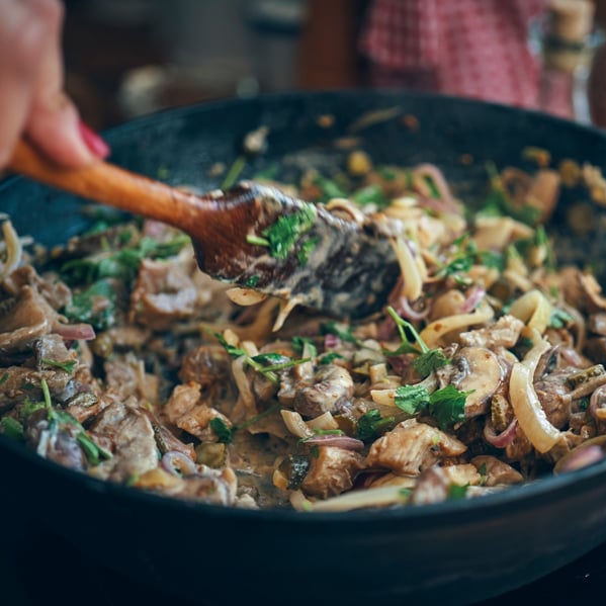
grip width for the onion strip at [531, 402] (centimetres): 1.1
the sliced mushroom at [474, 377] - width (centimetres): 2.8
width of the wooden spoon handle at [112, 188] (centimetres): 1.5
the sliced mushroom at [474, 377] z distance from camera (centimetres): 54.0
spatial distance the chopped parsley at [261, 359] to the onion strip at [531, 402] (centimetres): 12.5
